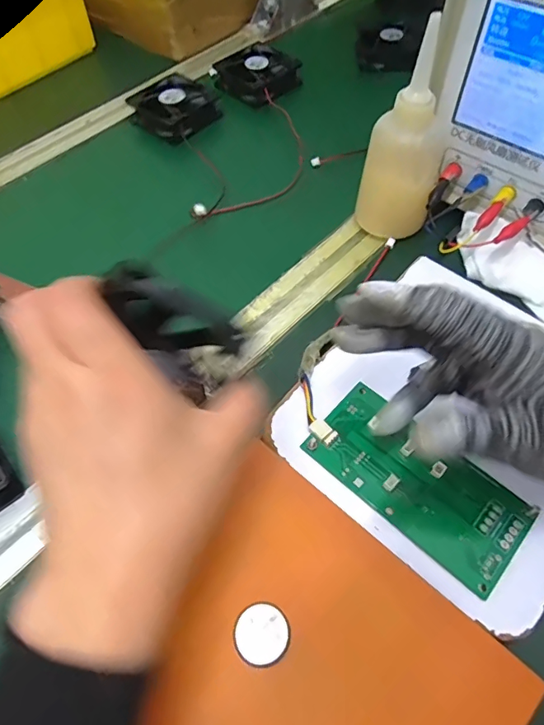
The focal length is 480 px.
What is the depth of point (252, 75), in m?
0.57
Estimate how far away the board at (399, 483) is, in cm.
29.8
